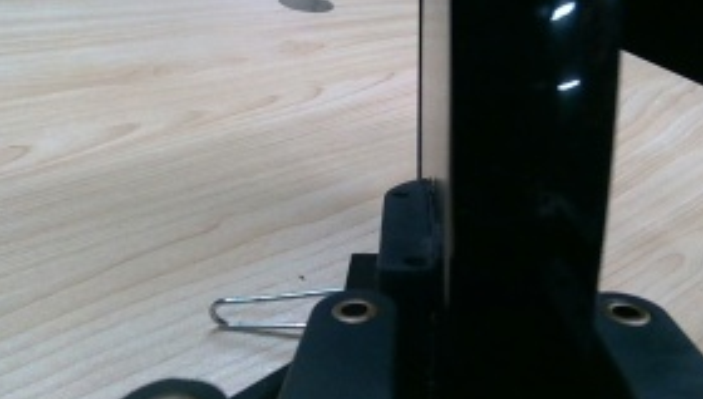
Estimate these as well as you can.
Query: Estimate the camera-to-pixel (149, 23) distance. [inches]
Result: 16.1
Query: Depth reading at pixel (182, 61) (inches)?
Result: 14.4
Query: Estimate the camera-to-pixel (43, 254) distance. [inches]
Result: 8.5
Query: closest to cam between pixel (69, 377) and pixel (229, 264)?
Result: pixel (69, 377)
